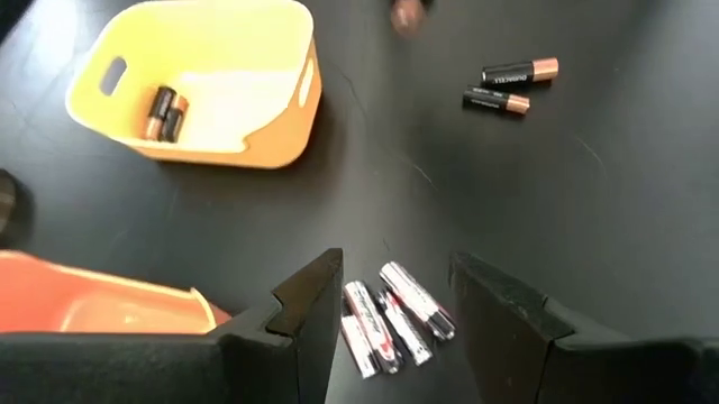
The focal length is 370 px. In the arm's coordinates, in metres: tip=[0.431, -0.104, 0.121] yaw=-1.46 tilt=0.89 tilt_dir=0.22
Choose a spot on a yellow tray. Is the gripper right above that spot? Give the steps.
Yellow tray: at (203, 79)
Spot straight below the gripper: (408, 342)
Gap right in the picture ≈ -0.161 m
Gap up in the picture ≈ 0.213 m
Picture right, in the arm's axes = (cos(yaw), sin(yaw)) = (cos(-1.46), sin(-1.46)) = (0.111, -0.994)
Picture up, in the arm's axes = (-sin(yaw), cos(yaw)) = (0.994, 0.111)
Move = gap right × picture right + gap up × picture up = -0.161 × (0.111, -0.994) + 0.213 × (0.994, 0.111) = (0.194, 0.184) m
Target = tip + move = (0.431, -0.104) + (0.194, 0.184) = (0.625, 0.080) m
Length of the move = √(0.194² + 0.184²) = 0.267 m
Lined up (within 0.02 m)? 0.267 ≥ 0.02, so no
